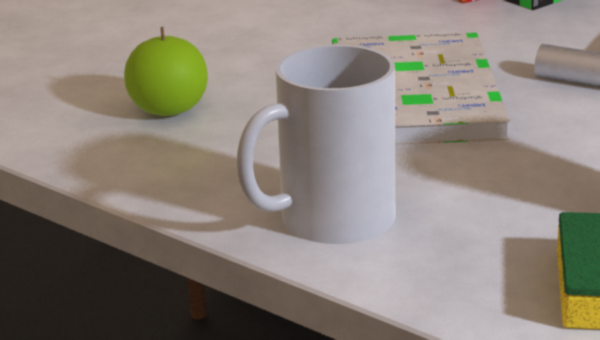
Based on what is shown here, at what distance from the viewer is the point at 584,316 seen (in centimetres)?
78.2

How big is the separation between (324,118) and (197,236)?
12.1cm

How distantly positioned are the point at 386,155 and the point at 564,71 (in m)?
0.271

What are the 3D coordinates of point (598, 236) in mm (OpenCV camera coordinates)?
(176, 39, 823)

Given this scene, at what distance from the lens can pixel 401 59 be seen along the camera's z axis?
1.114m

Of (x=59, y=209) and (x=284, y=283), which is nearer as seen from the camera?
(x=284, y=283)

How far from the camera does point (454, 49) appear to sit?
3.701 ft

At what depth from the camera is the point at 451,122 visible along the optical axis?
1.004 m

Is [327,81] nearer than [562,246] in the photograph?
No

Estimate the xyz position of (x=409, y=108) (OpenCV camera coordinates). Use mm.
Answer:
(80, -45, 1028)

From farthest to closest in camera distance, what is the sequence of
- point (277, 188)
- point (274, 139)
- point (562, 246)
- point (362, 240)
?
point (274, 139) > point (277, 188) > point (362, 240) > point (562, 246)

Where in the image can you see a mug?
[330, 144]

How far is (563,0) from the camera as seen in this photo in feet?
4.160

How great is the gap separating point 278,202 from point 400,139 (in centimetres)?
16.4

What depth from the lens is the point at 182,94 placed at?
104.0 cm

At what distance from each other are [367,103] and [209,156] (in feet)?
0.631

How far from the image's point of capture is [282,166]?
887 millimetres

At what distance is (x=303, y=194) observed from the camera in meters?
0.875
